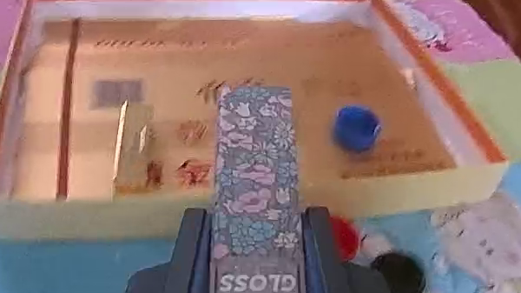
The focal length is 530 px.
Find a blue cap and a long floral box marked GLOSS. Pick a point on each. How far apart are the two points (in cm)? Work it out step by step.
Blue cap: pixel (358, 126), depth ≈ 34.1 cm
Long floral box marked GLOSS: pixel (256, 166), depth ≈ 12.2 cm
Offset across the image ≈ 6.5 cm
Depth offset = 34.1 - 12.2 = 21.9 cm
Straight-line distance = √(offset across the image² + depth offset²) = √(6.5² + 21.9²) = 22.8 cm
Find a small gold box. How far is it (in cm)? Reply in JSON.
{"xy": [135, 143], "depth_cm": 29.0}
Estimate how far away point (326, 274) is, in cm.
9.5
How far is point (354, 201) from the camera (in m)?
0.281
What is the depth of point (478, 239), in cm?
28.9
